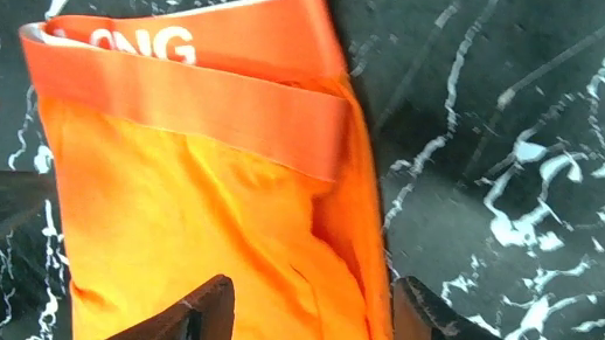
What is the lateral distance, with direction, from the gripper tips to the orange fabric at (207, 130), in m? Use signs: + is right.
-0.047
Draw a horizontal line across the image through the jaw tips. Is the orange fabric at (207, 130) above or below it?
above
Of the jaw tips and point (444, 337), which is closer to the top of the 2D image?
the jaw tips
